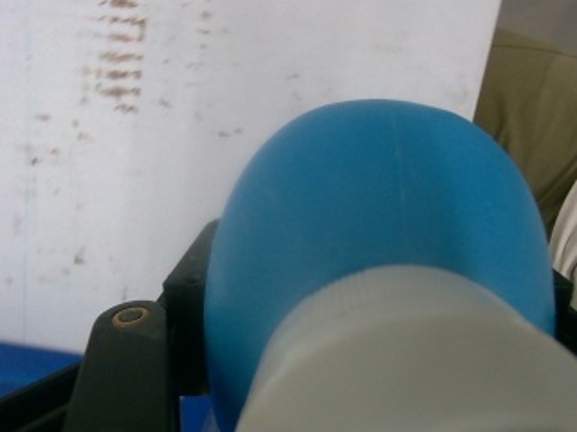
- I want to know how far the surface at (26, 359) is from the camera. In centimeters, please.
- 29.9 centimeters
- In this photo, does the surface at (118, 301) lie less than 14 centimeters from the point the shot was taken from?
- no
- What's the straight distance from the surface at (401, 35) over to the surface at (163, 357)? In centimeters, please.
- 24.8 centimeters
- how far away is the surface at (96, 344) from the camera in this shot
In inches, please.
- 3.0 inches
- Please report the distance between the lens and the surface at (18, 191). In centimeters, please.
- 29.2 centimeters
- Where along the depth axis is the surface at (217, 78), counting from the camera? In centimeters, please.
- 26.6 centimeters
